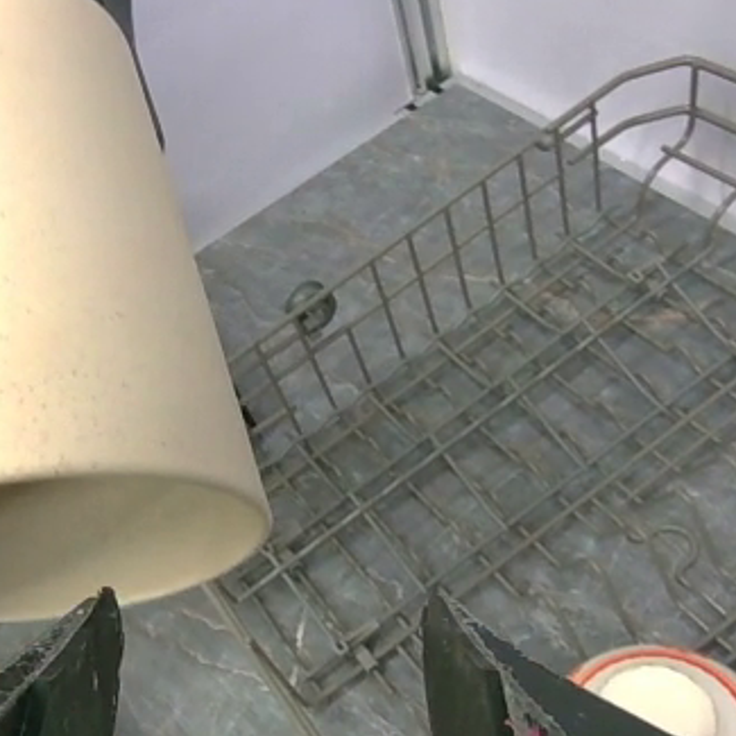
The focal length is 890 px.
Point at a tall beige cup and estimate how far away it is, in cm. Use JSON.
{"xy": [32, 440], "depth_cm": 14.0}
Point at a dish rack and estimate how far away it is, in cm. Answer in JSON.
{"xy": [576, 415], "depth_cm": 54.1}
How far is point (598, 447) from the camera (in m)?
0.524
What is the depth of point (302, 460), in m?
0.588
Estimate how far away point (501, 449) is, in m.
0.544
